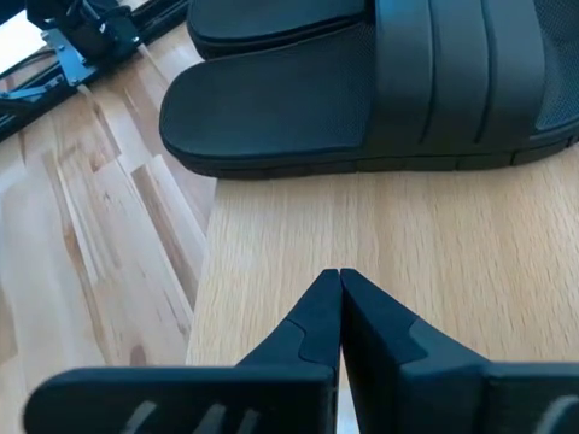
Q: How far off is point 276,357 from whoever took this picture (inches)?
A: 2.4 inches
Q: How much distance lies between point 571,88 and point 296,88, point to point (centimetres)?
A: 13.6 centimetres
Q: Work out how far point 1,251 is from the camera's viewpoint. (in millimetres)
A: 494 millimetres
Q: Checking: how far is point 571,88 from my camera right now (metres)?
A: 0.174 metres
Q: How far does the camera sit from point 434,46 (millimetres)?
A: 164 millimetres
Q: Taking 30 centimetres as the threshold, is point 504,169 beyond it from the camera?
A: nope
